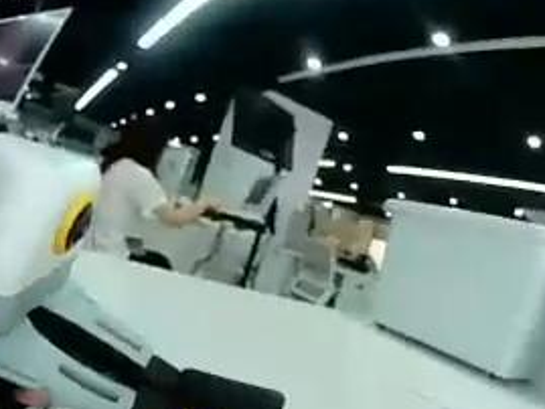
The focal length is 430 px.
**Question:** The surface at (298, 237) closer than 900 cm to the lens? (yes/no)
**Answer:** Yes

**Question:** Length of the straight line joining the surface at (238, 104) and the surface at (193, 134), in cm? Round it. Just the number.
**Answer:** 366

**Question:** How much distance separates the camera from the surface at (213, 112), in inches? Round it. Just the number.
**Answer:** 221

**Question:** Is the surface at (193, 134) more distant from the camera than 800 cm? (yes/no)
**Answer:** No

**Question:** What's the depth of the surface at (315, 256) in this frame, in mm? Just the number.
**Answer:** 3528

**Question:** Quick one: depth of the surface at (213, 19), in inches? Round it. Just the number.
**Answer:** 166

